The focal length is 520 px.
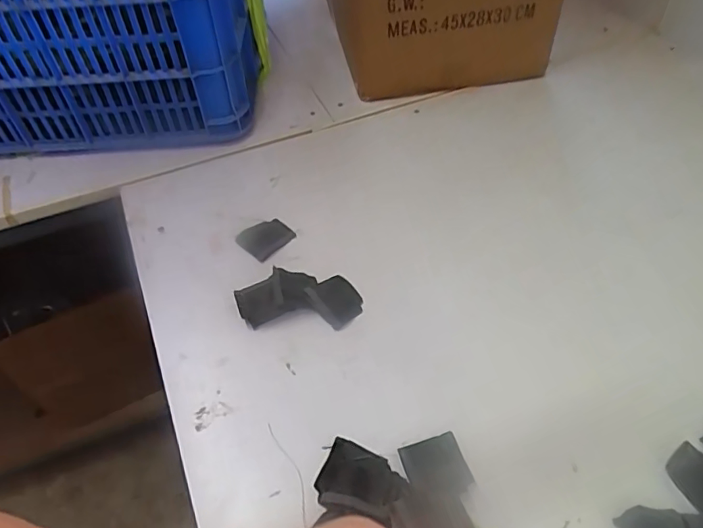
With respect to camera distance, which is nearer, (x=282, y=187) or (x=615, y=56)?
(x=282, y=187)

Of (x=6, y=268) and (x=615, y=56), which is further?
(x=6, y=268)

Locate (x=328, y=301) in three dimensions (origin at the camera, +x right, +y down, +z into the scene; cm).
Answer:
(-2.4, 3.8, 53.6)

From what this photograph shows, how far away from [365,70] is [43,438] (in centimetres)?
104.5

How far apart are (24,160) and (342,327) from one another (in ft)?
1.802

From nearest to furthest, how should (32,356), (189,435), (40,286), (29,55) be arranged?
(189,435), (29,55), (32,356), (40,286)

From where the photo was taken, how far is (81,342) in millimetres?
981

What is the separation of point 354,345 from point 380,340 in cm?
2.6

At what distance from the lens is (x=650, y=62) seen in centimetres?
81.8

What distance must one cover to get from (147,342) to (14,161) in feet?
1.378

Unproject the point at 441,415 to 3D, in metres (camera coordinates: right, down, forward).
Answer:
(0.078, 0.131, 0.454)

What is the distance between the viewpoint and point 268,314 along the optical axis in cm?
52.5

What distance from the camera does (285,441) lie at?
45.2 cm

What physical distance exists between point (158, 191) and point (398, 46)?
0.384 m

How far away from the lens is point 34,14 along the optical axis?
613mm

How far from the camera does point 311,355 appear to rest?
1.647 ft

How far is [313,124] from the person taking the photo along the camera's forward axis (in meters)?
0.765

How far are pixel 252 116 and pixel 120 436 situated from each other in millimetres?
809

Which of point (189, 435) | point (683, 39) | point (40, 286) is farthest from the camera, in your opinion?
point (40, 286)

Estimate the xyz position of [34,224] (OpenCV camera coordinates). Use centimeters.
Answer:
(-41.9, -5.2, 69.2)

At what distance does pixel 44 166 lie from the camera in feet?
2.438

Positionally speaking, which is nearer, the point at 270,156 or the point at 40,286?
the point at 270,156

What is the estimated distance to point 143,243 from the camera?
62.6 cm
